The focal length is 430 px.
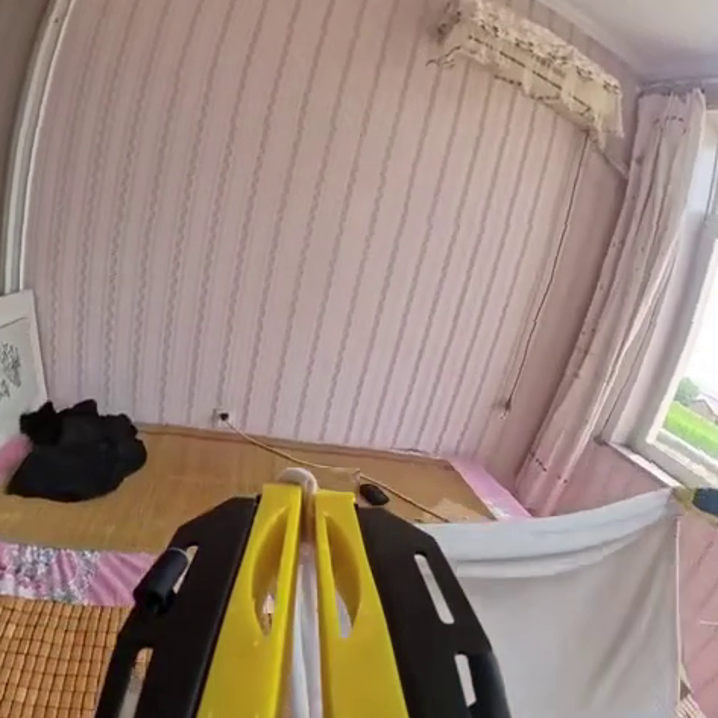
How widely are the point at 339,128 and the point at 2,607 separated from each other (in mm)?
2227

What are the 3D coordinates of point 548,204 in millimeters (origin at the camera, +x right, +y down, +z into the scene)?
(1060, -919, 2310)

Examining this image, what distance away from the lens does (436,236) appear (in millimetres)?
2198

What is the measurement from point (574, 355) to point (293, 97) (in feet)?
6.706

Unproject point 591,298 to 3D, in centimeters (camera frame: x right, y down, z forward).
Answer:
(143.5, -44.4, 252.5)

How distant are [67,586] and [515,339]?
2.437 metres

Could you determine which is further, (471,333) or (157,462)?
(471,333)

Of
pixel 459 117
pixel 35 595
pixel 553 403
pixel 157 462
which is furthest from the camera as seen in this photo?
pixel 553 403

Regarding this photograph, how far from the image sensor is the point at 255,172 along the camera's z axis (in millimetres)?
1895

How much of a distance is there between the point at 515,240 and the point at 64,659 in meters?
2.606

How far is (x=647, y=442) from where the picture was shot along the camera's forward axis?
2238 millimetres

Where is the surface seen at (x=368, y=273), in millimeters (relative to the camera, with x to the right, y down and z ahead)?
(47, -423, 2150)

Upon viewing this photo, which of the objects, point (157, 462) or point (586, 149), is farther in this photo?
point (586, 149)

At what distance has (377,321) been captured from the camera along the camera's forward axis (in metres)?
2.223

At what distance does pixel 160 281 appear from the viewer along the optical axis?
1878mm

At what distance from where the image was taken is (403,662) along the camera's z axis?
6.1 centimetres

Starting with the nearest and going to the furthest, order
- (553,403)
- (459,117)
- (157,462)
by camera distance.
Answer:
(157,462), (459,117), (553,403)

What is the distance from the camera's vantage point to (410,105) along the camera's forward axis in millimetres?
1992

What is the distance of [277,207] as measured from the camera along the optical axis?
1.959 meters

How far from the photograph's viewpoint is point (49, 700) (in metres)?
0.524

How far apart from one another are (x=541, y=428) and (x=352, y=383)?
1269mm

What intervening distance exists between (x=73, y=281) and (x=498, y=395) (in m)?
2.358

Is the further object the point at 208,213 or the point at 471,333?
the point at 471,333
